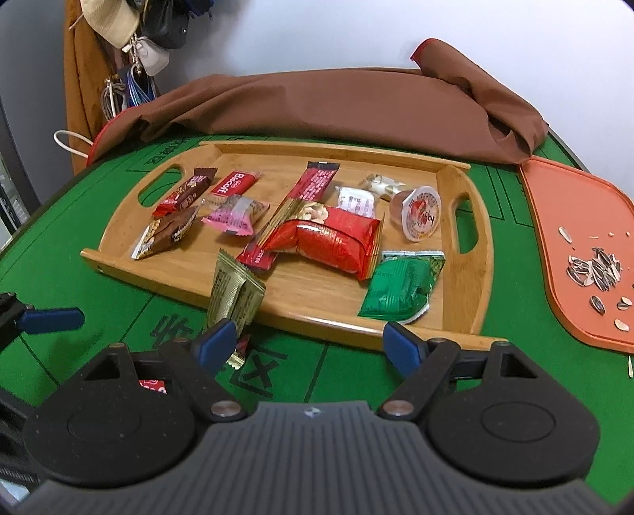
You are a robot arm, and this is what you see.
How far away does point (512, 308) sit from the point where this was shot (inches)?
Maybe 7.8in.
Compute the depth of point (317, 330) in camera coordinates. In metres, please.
Approximately 0.182m.
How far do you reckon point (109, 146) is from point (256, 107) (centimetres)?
approx 32.3cm
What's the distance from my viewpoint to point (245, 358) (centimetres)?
Maybe 18.8cm.
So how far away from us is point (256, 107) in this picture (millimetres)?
Its depth is about 445mm.
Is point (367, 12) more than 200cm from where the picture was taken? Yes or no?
no
